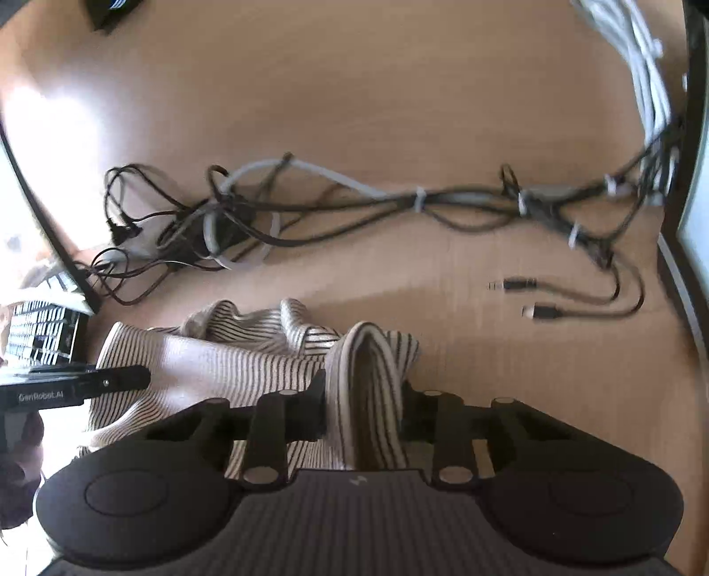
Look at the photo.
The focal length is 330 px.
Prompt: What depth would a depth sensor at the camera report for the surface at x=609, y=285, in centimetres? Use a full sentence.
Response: The camera sees the surface at x=609, y=285 at a depth of 17.3 cm.

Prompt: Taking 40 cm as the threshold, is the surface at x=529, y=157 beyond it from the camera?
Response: no

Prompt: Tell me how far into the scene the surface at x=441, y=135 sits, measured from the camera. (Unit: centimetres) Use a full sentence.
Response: The distance from the camera to the surface at x=441, y=135 is 21.3 cm.

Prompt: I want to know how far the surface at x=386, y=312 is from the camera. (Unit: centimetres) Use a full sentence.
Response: The range from the camera to the surface at x=386, y=312 is 21.6 cm.

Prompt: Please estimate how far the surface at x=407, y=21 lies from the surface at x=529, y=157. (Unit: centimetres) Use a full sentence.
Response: Measured in 3D, the distance from the surface at x=407, y=21 to the surface at x=529, y=157 is 13.1 cm.

